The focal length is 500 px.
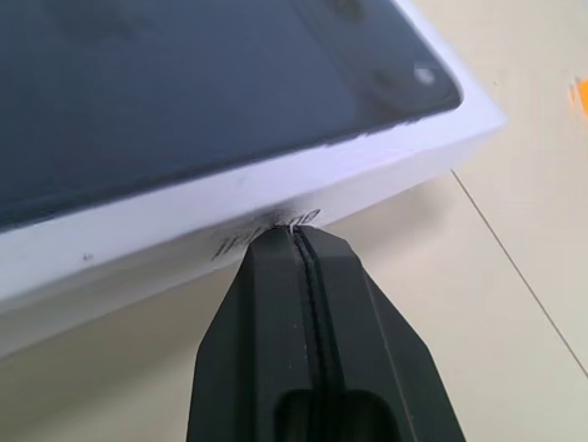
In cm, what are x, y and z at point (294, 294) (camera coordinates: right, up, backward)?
(0.0, -1.1, -7.1)

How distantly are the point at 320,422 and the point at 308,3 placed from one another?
110mm

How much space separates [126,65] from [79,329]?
56 mm

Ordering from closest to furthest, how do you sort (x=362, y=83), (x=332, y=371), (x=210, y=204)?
(x=332, y=371) → (x=210, y=204) → (x=362, y=83)

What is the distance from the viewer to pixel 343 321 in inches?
2.68

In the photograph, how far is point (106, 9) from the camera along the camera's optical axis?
0.095 meters

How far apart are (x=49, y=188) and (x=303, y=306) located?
0.043m

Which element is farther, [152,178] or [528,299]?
[528,299]

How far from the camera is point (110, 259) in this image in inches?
2.88

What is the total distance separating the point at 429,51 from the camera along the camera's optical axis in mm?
151

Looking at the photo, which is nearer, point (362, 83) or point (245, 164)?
point (245, 164)

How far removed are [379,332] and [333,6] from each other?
0.103m

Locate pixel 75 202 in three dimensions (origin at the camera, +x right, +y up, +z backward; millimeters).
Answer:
(-34, 3, -74)

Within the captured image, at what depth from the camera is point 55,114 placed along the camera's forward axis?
3.13 inches

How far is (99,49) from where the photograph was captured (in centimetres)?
9.0

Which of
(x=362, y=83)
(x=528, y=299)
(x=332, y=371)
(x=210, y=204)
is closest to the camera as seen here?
(x=332, y=371)

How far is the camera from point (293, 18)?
0.127 m

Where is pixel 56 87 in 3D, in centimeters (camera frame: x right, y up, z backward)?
(-4.1, 2.3, -8.2)

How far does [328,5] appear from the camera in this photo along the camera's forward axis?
138 mm

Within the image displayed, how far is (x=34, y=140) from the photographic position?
76 millimetres

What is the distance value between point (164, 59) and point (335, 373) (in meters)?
0.069

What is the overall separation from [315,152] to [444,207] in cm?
12.1

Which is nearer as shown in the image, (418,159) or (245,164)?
(245,164)
